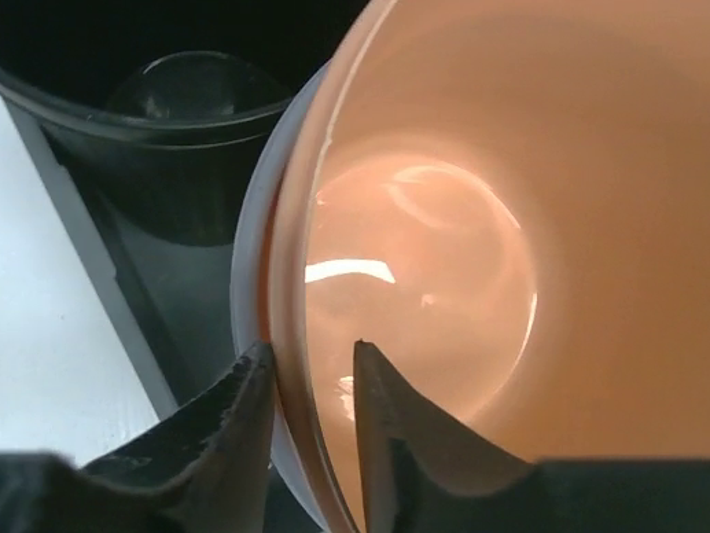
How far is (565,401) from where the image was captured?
27.0 cm

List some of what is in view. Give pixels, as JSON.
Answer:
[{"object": "pale grey bucket", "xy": [246, 257]}]

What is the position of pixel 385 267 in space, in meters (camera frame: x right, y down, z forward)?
(0.012, 0.000, 0.259)

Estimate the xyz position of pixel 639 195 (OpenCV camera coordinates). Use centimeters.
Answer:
(12.3, -3.1, 26.2)

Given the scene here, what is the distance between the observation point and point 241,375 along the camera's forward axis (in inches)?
4.24

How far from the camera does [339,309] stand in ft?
0.81

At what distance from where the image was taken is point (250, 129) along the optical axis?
0.26 m

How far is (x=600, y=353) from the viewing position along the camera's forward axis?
27.0 centimetres

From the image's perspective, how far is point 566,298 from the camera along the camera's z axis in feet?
0.92

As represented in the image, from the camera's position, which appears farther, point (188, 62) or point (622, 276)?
point (188, 62)

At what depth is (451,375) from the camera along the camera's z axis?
0.877 feet

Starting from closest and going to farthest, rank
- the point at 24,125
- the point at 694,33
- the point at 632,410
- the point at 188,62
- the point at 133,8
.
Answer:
the point at 694,33 → the point at 632,410 → the point at 24,125 → the point at 133,8 → the point at 188,62

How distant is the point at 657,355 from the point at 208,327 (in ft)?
1.11

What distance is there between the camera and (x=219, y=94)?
52.8 cm

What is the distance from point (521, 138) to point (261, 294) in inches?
6.32

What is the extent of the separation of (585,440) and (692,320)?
2.65 inches

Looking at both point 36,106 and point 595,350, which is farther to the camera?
point 595,350
